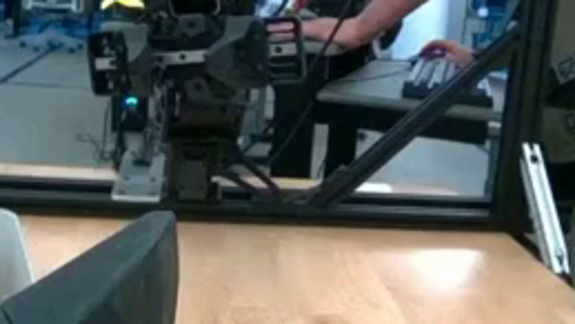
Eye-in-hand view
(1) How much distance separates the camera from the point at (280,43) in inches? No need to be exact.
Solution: around 24 inches
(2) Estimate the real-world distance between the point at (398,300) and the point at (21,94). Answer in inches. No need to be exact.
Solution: around 171 inches
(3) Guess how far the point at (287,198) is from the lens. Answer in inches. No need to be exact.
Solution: around 31 inches
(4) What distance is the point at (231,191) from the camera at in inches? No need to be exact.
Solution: around 32 inches
